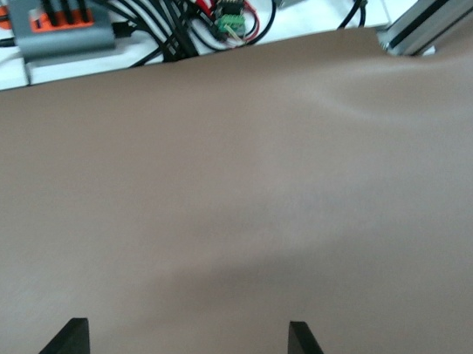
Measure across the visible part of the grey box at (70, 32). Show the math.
True span ~ 9.5 cm
Edge pixels: (12, 32), (113, 32)
Span in the image = 113 - 12 = 101 px
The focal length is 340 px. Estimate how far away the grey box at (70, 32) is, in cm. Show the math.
Depth = focal length * true span / span in the image = 340 * 9.5 / 101 = 32.0 cm
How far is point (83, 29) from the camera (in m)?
0.339
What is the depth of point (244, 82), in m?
0.382
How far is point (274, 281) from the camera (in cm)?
35.3
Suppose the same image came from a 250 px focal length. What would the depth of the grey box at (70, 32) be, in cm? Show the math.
Depth = focal length * true span / span in the image = 250 * 9.5 / 101 = 23.5 cm
